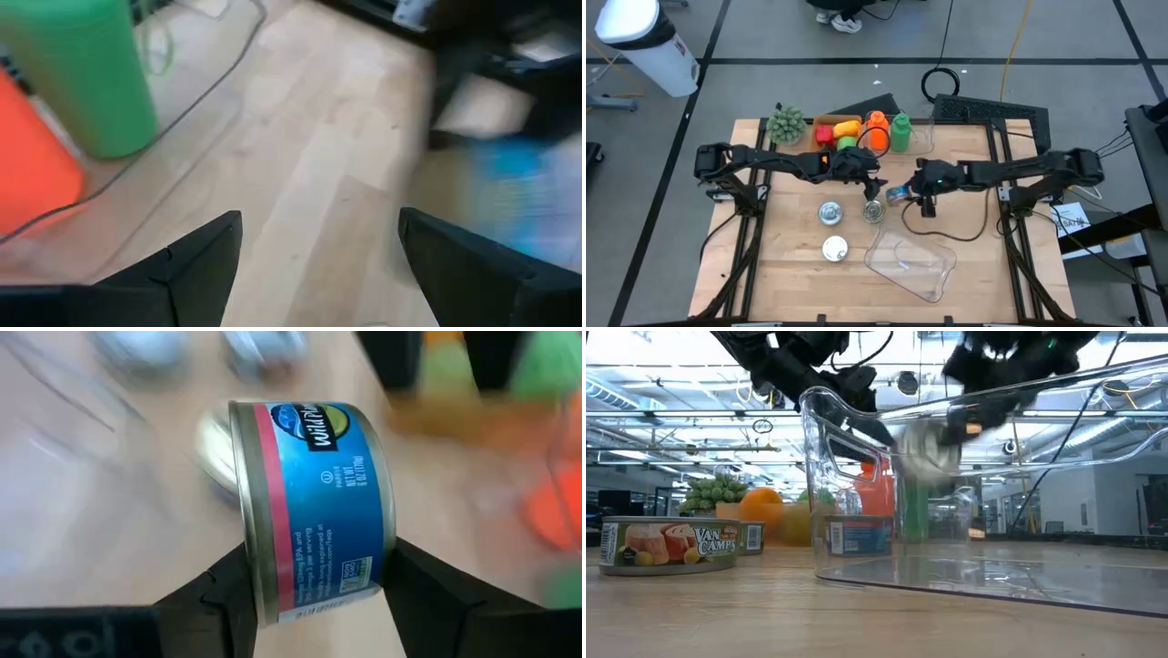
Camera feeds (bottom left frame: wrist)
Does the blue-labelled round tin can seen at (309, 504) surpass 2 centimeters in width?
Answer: Yes
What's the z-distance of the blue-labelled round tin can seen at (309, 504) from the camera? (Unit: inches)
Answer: Around 2.9 inches
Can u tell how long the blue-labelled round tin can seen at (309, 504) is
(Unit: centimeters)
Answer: Around 6.4 centimeters
